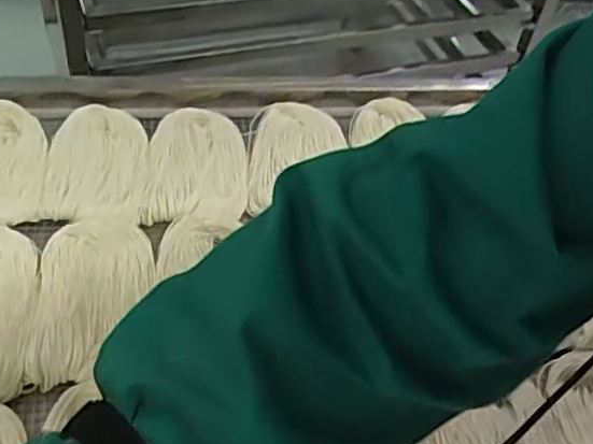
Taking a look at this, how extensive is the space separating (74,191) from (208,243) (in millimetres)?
115

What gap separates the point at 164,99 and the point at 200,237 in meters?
0.18

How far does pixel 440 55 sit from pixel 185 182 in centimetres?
93.2

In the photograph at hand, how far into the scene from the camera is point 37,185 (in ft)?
1.84

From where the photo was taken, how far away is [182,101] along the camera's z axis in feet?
2.19

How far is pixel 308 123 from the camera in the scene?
2.152 ft

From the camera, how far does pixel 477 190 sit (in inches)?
10.99

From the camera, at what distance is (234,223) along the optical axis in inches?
21.91

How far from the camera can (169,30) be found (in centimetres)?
113.0

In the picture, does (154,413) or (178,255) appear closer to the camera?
(154,413)

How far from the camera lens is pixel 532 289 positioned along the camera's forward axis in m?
0.28

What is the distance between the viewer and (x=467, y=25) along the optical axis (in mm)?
1369

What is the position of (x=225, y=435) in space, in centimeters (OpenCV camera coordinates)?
(-3.0, 8.9, 29.3)

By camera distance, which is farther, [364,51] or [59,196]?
[364,51]

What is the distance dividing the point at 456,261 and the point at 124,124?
42.0cm

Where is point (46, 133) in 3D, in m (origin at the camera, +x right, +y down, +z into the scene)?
(-0.215, -0.076, 0.611)

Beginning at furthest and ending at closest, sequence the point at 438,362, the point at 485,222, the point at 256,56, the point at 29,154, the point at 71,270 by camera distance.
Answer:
the point at 256,56, the point at 29,154, the point at 71,270, the point at 438,362, the point at 485,222

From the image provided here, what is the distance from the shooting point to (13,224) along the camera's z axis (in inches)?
20.90

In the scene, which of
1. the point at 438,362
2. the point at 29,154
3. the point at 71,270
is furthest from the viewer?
the point at 29,154

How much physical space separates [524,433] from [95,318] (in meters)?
0.29

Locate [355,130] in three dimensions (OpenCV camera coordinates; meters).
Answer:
(0.056, -0.087, 0.682)

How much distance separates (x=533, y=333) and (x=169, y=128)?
40.4 centimetres

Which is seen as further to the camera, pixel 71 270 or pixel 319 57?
pixel 319 57
